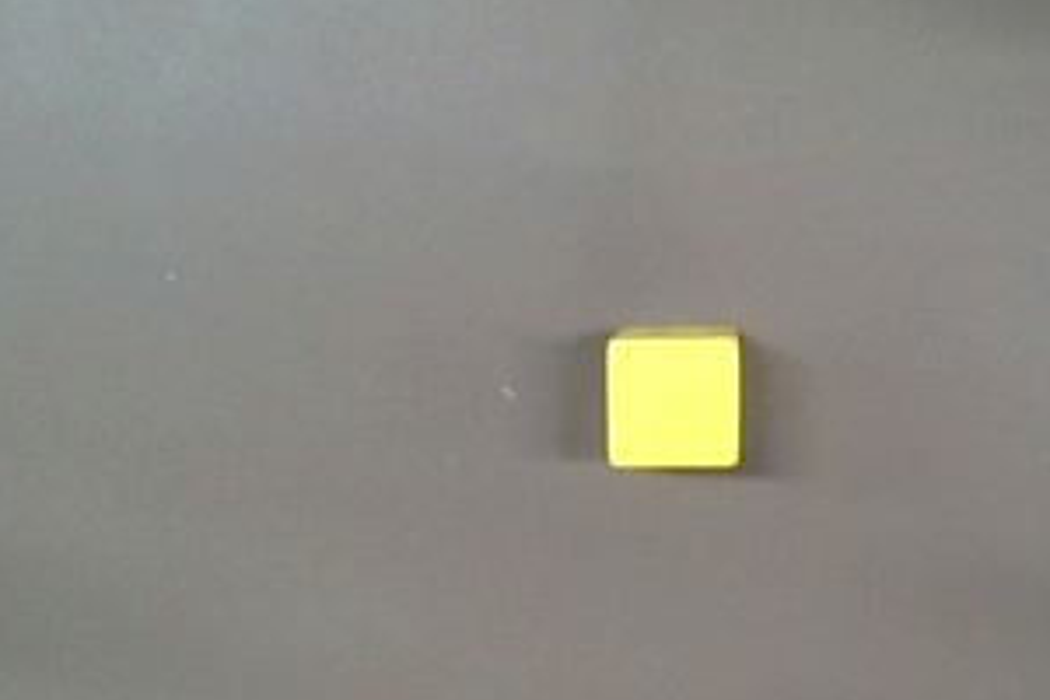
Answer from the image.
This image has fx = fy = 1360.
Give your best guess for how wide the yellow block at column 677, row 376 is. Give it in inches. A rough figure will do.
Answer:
2in
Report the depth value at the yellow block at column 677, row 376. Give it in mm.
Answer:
512mm
